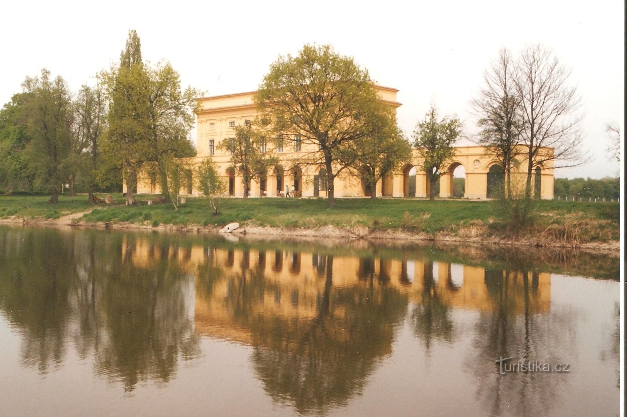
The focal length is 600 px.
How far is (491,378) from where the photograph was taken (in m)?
7.86

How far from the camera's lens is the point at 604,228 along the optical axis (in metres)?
26.4

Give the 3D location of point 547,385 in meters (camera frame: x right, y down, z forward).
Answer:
(3.00, 2.26, 7.69)

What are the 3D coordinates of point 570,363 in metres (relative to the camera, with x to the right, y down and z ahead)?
(3.68, 2.22, 8.60)

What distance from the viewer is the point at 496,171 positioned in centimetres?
5000

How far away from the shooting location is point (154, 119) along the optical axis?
4400cm

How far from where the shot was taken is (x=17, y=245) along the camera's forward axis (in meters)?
24.0

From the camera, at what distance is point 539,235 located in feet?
89.5

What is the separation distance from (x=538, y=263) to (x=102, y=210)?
30403mm

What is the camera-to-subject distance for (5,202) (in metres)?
49.0

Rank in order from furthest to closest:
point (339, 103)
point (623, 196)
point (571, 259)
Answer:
point (339, 103) → point (571, 259) → point (623, 196)

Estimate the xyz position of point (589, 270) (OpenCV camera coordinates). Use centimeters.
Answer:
(871, 196, 1891)

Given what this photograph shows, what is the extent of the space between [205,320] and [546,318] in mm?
6445

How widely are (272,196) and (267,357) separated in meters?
48.8

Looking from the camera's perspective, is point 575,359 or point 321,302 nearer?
point 575,359

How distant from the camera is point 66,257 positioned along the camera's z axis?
66.3 ft

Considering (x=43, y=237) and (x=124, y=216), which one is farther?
(x=124, y=216)

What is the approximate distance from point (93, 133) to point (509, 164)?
33.3 m

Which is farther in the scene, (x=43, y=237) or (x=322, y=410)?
(x=43, y=237)

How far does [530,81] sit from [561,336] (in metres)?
28.4

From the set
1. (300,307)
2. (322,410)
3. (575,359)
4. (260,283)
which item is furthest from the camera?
(260,283)

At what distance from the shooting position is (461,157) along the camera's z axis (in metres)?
54.8

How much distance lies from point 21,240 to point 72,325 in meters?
18.6
